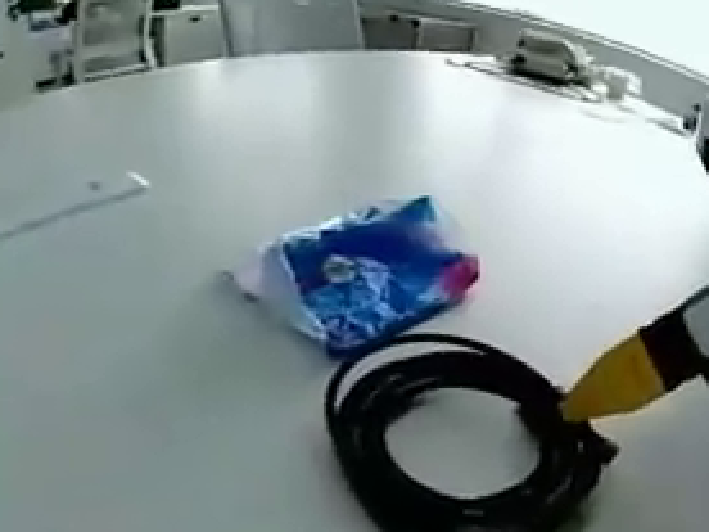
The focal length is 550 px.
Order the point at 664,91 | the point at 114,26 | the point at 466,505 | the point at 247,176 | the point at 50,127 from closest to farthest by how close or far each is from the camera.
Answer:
the point at 466,505
the point at 247,176
the point at 50,127
the point at 664,91
the point at 114,26

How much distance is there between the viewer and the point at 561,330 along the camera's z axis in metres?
0.31

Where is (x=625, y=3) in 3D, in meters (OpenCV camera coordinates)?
(1.105, -1.166, 1.887)

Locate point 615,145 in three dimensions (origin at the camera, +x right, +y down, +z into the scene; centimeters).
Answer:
(41.5, -21.6, 79.9)

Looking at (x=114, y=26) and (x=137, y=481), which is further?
(x=114, y=26)

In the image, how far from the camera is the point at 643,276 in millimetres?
391

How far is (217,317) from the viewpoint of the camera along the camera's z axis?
28.1cm

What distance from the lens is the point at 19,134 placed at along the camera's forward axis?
0.60m

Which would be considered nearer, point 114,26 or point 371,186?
point 371,186

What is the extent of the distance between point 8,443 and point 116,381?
5.9cm

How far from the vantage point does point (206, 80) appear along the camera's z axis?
2.768 ft

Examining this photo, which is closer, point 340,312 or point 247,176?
point 340,312

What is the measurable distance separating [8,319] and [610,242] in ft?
1.49

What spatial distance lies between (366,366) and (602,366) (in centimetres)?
11.2

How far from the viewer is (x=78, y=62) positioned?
2706 millimetres

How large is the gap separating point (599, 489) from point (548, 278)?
0.598ft

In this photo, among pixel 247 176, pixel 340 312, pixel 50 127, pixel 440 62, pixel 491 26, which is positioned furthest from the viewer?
pixel 491 26

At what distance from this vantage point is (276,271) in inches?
10.62

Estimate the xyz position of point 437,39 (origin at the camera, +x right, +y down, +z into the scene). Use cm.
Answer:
(36.0, -100.6, 222.2)

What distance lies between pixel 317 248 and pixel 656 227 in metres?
0.38

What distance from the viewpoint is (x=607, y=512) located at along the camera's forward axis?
0.19m

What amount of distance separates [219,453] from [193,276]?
139 mm

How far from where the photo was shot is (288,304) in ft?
0.88
